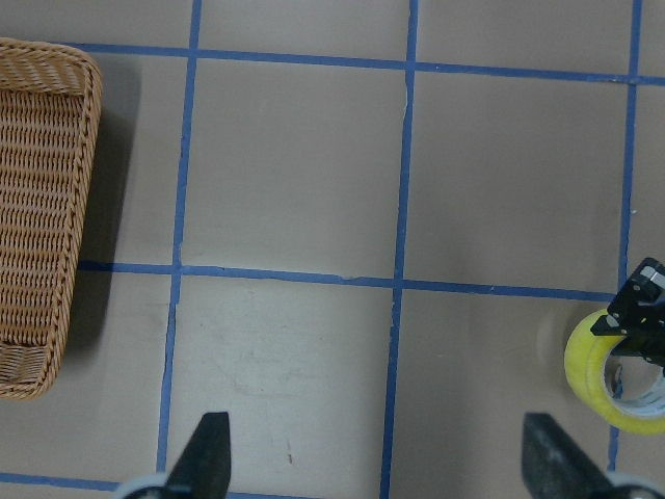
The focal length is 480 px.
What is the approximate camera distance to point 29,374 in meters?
0.478

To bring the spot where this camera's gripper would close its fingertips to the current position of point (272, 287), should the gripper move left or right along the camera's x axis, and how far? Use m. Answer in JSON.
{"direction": "left", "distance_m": 0.082}

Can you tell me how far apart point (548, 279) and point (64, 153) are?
0.543 m

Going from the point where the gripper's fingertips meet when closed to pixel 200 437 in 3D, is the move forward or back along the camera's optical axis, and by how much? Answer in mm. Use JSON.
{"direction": "back", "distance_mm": 32}

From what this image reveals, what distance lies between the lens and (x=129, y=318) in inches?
20.60

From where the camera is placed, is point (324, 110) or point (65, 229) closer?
point (65, 229)

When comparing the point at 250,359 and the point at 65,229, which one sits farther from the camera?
the point at 250,359

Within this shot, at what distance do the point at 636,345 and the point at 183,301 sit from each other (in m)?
0.441

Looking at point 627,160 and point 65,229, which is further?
point 627,160

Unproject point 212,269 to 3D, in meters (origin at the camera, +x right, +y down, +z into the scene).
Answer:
(-0.136, 0.023, 0.525)

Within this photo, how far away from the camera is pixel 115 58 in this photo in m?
0.535

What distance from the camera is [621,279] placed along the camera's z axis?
0.519 m

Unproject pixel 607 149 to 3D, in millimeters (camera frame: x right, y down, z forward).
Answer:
(295, -109, 524)

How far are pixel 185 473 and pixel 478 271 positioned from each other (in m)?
0.451

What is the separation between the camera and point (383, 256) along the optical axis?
0.523 metres

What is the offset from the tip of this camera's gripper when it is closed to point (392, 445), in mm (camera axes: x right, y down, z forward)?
(47, 152, 355)

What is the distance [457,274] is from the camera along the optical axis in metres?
0.521

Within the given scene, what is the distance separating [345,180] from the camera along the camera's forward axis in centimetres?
52.7

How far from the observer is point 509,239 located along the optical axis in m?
0.522

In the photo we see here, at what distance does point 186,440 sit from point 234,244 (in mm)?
217

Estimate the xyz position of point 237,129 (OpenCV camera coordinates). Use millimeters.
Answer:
(-110, -132, 530)

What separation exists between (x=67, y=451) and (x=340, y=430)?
297 millimetres

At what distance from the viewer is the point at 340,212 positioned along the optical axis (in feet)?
1.724

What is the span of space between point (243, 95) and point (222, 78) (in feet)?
0.098

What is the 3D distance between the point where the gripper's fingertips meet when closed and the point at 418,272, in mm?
371
